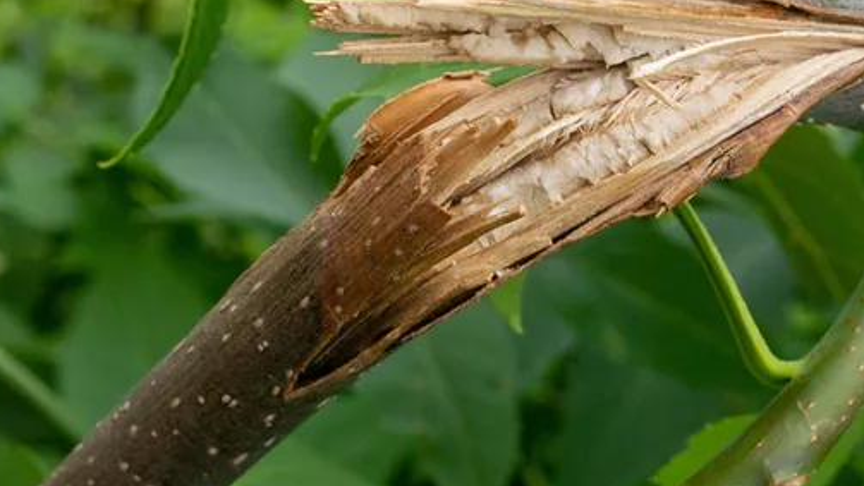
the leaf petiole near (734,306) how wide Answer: That'd be about 0.3 centimeters.
